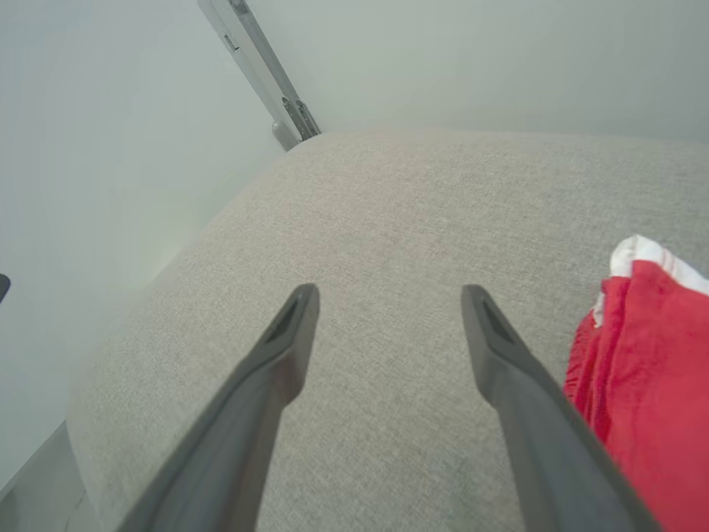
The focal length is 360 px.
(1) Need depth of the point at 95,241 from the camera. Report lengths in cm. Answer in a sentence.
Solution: From the lens, the point at 95,241 is about 77.9 centimeters away.
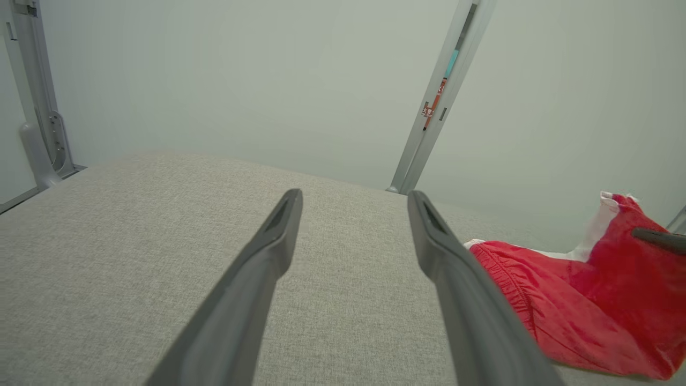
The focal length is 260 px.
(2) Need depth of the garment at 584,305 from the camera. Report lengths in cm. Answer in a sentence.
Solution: From the lens, the garment at 584,305 is about 25.5 centimeters away.
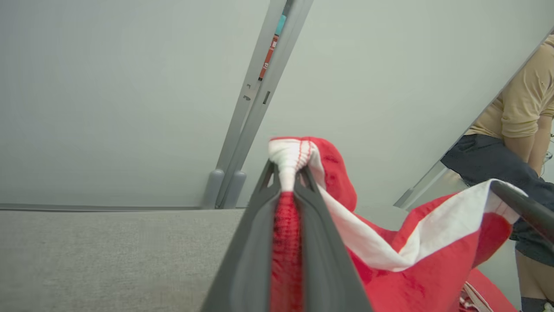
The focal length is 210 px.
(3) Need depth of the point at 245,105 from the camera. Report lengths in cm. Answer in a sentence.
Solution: From the lens, the point at 245,105 is about 52.0 centimeters away.
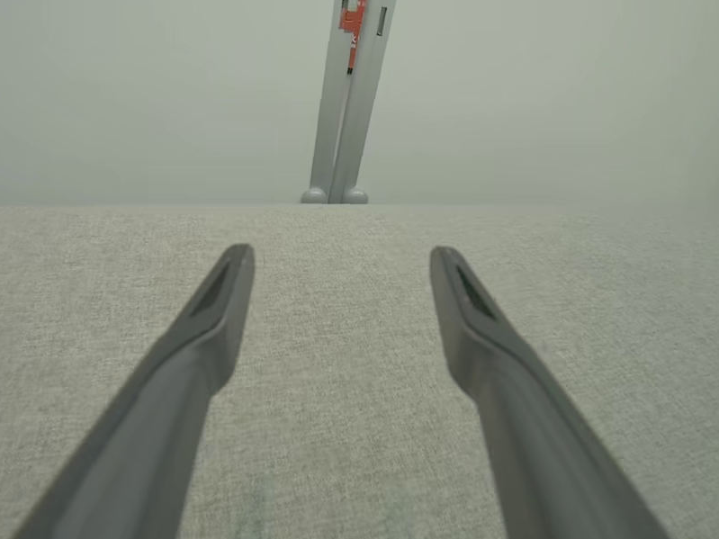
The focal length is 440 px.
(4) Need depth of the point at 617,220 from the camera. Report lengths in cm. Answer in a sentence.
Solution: From the lens, the point at 617,220 is about 44.2 centimeters away.
